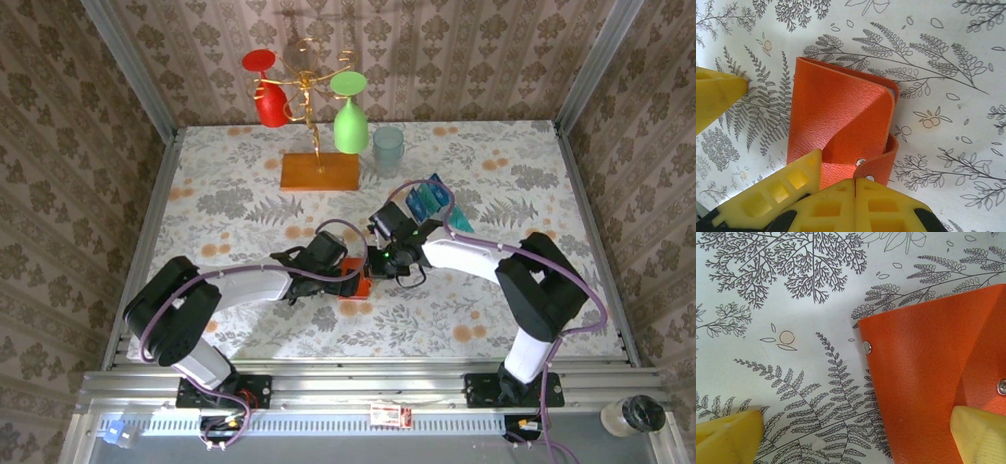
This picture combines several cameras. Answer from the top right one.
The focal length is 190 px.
From the end effector fingertips to the orange-red card holder at (841,116) it is 4.0 cm.
